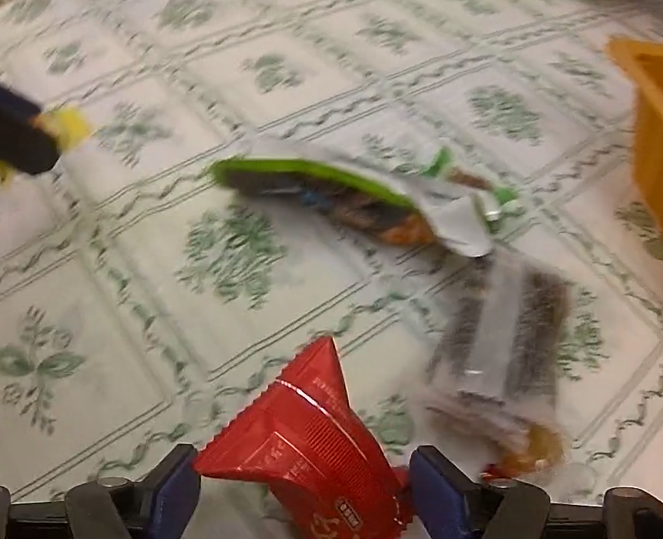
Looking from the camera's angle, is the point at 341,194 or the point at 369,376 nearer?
the point at 369,376

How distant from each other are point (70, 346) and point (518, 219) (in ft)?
0.652

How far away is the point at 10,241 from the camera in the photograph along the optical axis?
0.226 metres

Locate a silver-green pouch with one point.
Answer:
(366, 199)

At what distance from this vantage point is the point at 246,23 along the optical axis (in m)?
0.345

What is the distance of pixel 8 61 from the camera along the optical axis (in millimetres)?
319

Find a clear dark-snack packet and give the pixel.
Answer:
[503, 343]

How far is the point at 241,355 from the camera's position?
0.200 m

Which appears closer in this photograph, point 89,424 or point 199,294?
point 89,424

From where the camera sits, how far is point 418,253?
23.5cm

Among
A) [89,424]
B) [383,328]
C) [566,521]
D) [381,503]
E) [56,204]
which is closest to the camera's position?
[566,521]

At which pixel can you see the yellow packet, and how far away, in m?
(70,124), 0.206 m

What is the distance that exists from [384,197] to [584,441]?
119 millimetres

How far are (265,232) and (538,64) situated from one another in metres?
0.225

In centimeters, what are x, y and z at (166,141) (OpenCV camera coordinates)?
(-8.1, -6.4, 26.9)

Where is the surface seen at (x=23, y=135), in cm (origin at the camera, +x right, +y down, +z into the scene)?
(-10.7, -4.9, 17.5)

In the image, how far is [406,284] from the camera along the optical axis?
0.224m

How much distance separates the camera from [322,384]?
136 mm

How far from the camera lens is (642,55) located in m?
0.237

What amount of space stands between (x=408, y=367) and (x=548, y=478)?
0.211 ft

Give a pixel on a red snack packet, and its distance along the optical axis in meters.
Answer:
(321,472), 0.125 meters
